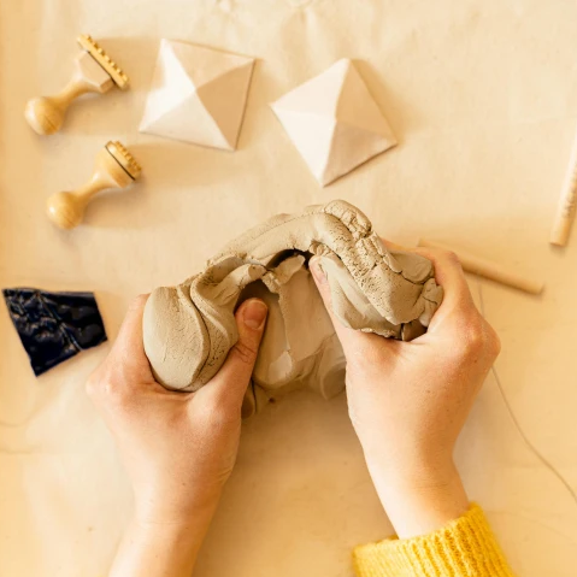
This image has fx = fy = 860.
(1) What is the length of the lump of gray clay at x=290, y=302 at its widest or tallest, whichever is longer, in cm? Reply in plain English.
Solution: I'd put the lump of gray clay at x=290, y=302 at 17.6 cm.
